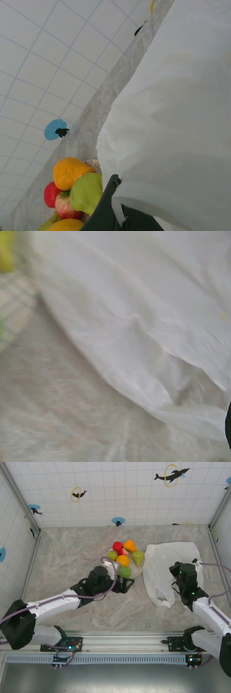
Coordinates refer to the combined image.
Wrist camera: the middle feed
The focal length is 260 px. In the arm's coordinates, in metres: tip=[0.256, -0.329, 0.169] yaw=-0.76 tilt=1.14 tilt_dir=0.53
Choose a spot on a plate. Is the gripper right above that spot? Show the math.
Plate: at (16, 306)
Going straight down, the gripper lands at: (5, 457)
Offset right in the picture ≈ -0.018 m, after correcting for the viewing angle (in raw pixels, the point is right of the landing spot)
Offset up in the picture ≈ 0.143 m
Picture right, in the arm's axes = (cos(yaw), sin(yaw)) = (cos(-0.76), sin(-0.76)) = (0.725, -0.689)
Picture up, in the arm's axes = (-sin(yaw), cos(yaw)) = (0.689, 0.725)
Move = offset right · picture right + offset up · picture up = -0.018 · (0.725, -0.689) + 0.143 · (0.689, 0.725) = (0.085, 0.116) m
Target = tip + move = (0.256, -0.329) + (0.085, 0.116) = (0.341, -0.213) m
Distance to move = √(0.085² + 0.116²) = 0.144 m
Lined up (within 0.02 m)? 0.144 ≥ 0.02, so no
